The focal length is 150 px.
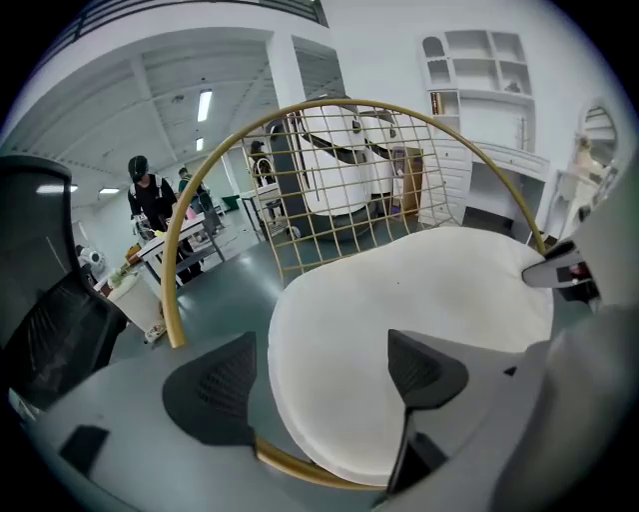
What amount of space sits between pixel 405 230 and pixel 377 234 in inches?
10.21

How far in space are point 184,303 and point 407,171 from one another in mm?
2232

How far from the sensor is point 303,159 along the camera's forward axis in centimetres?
92.6

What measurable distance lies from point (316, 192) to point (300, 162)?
24.3 centimetres

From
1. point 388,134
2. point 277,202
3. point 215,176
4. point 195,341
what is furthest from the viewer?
point 215,176

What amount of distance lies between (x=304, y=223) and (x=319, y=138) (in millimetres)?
672

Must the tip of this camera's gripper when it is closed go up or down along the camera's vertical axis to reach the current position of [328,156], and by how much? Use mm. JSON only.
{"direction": "up", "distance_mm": 691}

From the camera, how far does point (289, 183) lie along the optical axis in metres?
1.11

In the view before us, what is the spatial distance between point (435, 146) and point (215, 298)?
2.05m

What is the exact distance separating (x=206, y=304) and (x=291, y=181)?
113.9cm

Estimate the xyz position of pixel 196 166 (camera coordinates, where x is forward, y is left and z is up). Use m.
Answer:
(4.117, 4.613, 3.362)

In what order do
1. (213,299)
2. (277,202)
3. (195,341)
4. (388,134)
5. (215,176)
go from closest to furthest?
(195,341) < (213,299) < (388,134) < (277,202) < (215,176)

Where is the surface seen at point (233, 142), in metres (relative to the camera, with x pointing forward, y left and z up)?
(0.166, 0.125, 0.164)

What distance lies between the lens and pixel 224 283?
1111 mm

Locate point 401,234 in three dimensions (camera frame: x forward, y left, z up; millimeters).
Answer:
(1129, -652, 186)

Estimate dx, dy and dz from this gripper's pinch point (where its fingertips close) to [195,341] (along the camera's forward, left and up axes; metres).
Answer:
(0.573, 0.768, -0.454)

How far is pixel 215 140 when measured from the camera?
12.033 feet

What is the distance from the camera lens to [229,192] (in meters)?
4.90

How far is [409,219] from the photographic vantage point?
1336 millimetres

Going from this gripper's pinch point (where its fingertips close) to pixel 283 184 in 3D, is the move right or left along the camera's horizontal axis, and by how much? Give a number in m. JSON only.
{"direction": "left", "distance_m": 0.321}

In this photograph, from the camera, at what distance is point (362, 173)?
1020mm

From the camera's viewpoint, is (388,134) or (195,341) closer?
(195,341)

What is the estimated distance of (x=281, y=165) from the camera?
3.458 feet

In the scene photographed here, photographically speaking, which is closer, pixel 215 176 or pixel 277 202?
pixel 277 202

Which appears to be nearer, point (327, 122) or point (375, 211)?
point (327, 122)

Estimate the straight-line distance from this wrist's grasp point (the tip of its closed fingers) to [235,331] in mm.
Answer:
858

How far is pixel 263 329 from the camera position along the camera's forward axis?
0.70 metres
